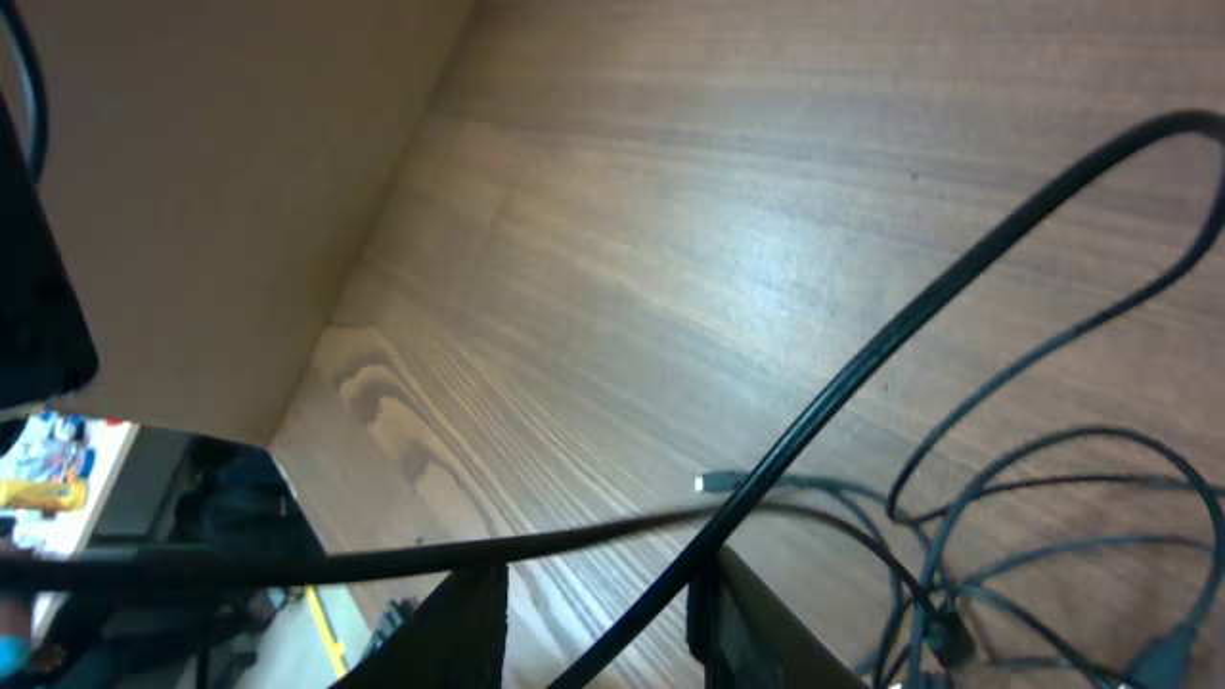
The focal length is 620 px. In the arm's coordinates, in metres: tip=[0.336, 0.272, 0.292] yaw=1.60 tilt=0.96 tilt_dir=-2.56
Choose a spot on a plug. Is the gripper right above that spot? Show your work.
Plug: at (1168, 657)
Where the gripper would land: (954, 568)
Error right in the image: about 0.077 m
Error up in the image: about -0.035 m
Image right, in the arm's axes = (cos(yaw), sin(yaw)) = (cos(1.60), sin(1.60)) = (-0.029, 1.000)
Image up, in the arm's axes = (-sin(yaw), cos(yaw)) = (-1.000, -0.029)
Move = error right * image right + error up * image up = 0.077 * (-0.029, 1.000) + (-0.035) * (-1.000, -0.029) = (0.033, 0.078) m
Target = tip + move = (0.336, 0.272) + (0.033, 0.078) = (0.369, 0.350) m
Length of the move = sqrt(0.033^2 + 0.078^2) = 0.085 m
Lined up (within 0.02 m)? 0.085 >= 0.02, so no
